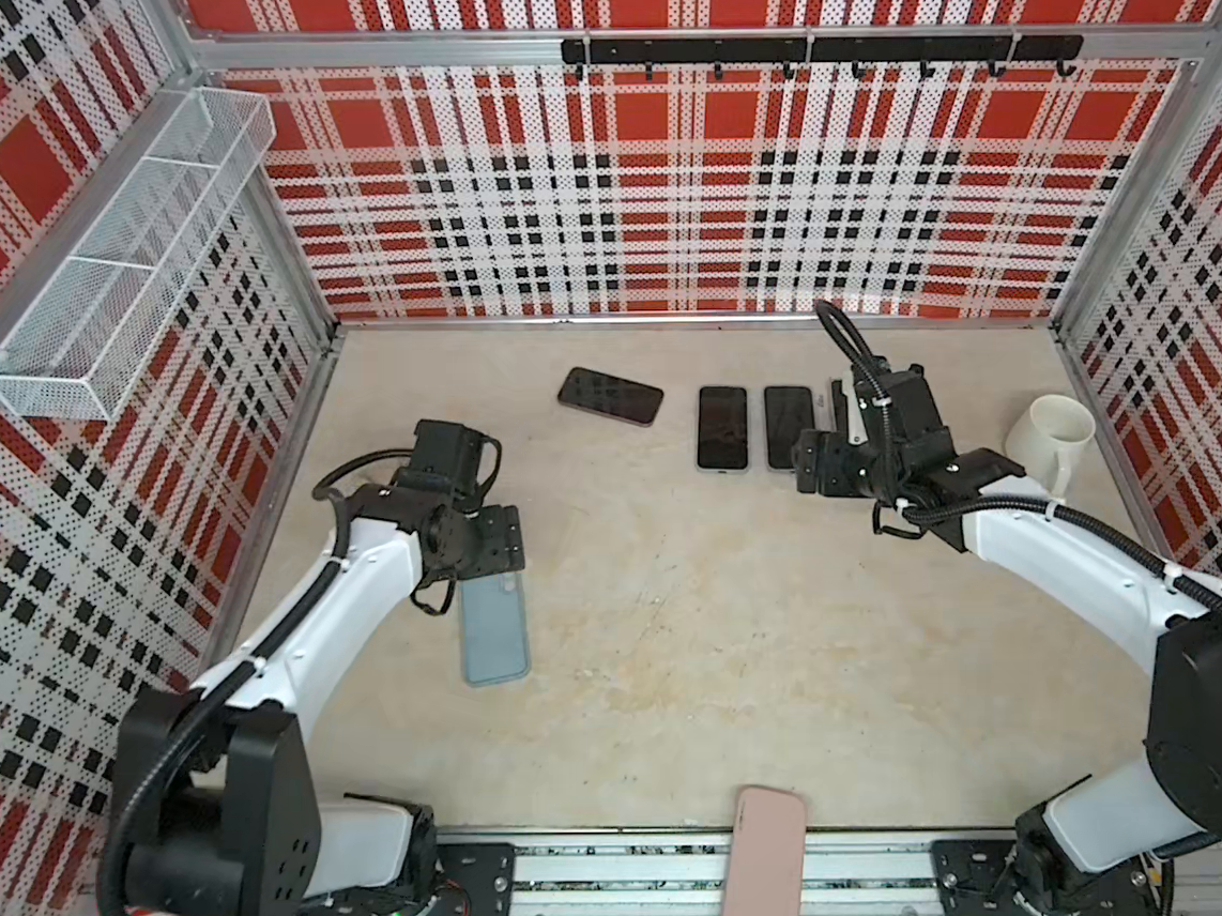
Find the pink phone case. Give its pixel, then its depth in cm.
(767, 844), 75.9 cm
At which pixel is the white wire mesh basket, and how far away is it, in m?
(110, 303), 0.728 m
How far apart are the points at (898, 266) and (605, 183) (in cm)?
47.2
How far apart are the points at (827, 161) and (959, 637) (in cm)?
63.5
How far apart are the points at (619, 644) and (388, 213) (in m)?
0.680
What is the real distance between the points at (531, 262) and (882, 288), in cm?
55.8
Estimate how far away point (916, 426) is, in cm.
68.4
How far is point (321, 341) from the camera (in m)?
1.252
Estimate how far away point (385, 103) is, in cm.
98.8
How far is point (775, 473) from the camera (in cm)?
104.8
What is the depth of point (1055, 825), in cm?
64.0
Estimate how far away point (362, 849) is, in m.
0.585
